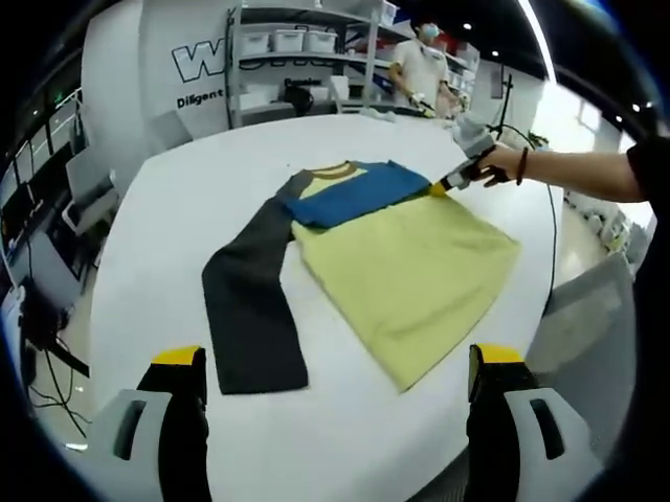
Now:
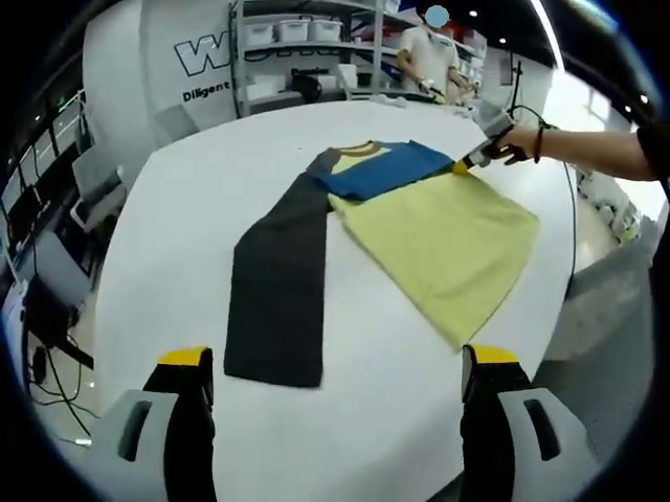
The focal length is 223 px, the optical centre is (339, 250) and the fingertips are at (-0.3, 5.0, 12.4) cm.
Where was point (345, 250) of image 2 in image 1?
[302, 283]
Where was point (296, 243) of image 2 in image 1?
[256, 272]
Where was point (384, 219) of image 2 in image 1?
[346, 249]
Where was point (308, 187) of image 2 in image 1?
[273, 214]
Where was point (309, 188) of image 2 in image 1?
[274, 215]
